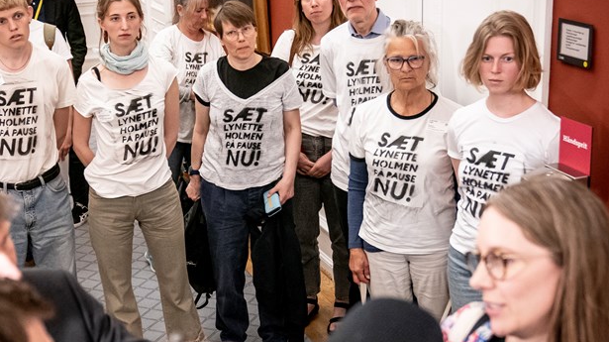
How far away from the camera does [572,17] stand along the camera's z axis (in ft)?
10.7

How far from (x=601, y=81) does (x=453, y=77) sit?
3.04 ft

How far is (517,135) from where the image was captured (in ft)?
10.3

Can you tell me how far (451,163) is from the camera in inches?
138

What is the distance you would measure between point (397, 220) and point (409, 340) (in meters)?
2.24

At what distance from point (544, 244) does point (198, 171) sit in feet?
9.11

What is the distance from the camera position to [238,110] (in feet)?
13.3

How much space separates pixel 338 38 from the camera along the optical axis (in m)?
4.29

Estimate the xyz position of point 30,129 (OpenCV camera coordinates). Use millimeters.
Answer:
(-1207, -185, 3936)

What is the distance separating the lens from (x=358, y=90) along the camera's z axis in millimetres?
4169

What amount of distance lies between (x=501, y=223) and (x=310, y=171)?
108 inches

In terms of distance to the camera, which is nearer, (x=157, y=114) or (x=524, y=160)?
(x=524, y=160)

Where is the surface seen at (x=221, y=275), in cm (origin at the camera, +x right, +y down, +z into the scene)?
(-39, 49, 427)

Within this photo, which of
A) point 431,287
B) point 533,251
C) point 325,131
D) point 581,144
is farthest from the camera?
point 325,131

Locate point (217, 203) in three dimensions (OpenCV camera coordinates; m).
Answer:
(-0.40, 0.15, 4.19)

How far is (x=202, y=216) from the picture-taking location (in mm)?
4453

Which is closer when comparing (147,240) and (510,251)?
(510,251)

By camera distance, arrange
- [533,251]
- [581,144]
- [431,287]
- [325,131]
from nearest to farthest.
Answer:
[533,251] < [581,144] < [431,287] < [325,131]

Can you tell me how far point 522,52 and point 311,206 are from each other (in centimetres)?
170

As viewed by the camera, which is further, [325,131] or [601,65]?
[325,131]

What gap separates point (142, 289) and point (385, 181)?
2070 millimetres

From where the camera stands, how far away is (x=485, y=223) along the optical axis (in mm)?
1817

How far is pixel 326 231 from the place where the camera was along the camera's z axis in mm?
5341
